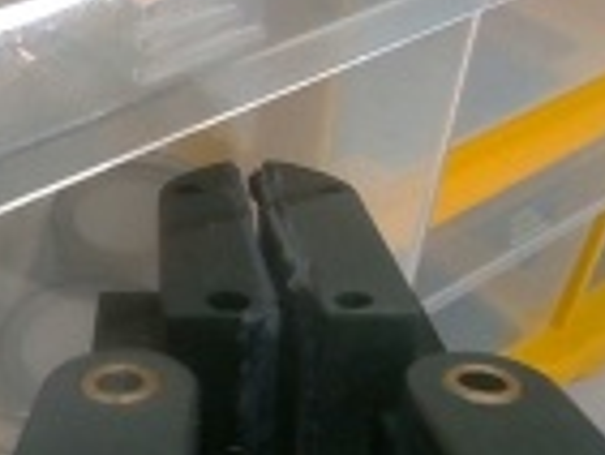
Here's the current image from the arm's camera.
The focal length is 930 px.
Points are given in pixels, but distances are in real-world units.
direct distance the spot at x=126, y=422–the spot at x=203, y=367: 1.7cm.
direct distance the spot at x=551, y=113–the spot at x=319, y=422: 14.8cm.
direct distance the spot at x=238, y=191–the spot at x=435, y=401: 5.3cm.
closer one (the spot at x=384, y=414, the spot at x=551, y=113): The spot at x=384, y=414.
